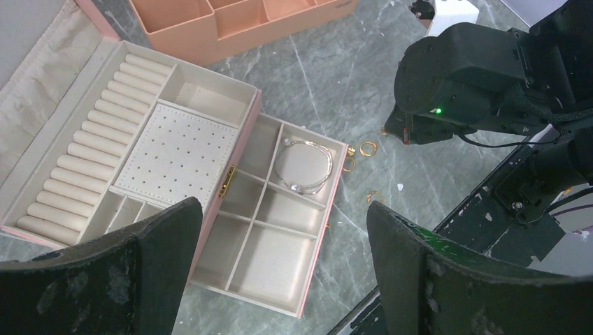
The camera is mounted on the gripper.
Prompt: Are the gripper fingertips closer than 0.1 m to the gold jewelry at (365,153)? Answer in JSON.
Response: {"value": false}

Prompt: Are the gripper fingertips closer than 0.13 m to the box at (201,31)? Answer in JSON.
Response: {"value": false}

